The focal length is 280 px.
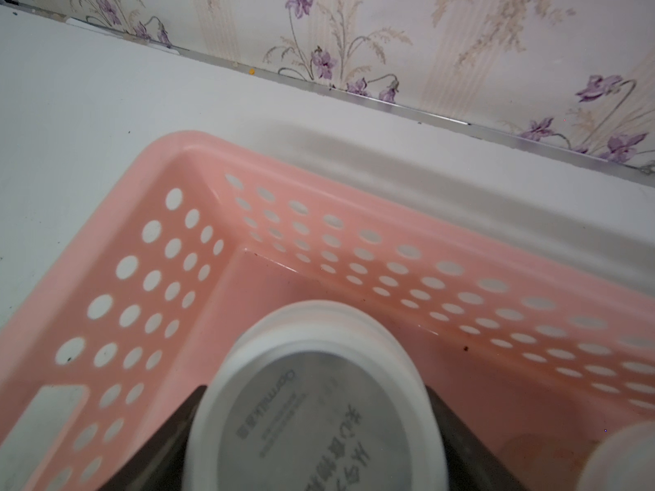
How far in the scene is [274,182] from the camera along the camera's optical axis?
10.6cm

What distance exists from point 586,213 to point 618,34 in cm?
10.8

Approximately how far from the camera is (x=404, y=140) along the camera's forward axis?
8.63 inches

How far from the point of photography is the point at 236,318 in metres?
0.16

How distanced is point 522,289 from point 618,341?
36 mm

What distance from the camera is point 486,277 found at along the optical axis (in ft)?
0.34

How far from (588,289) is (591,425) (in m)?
0.10

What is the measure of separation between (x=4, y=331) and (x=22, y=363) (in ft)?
0.04

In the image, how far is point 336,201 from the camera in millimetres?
102

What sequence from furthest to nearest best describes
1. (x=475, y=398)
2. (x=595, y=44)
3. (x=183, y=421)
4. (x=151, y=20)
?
(x=151, y=20) > (x=595, y=44) > (x=475, y=398) > (x=183, y=421)

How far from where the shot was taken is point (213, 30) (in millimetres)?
269

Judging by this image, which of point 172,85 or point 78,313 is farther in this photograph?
point 172,85

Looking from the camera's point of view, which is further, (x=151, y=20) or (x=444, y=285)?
(x=151, y=20)

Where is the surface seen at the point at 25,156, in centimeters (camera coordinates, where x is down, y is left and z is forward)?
(-6.6, 23.8, 19.9)

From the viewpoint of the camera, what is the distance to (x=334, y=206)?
4.11 inches

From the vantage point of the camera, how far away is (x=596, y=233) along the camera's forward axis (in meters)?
0.20

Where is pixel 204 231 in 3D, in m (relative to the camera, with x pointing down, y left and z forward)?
(-0.007, 0.063, 0.137)
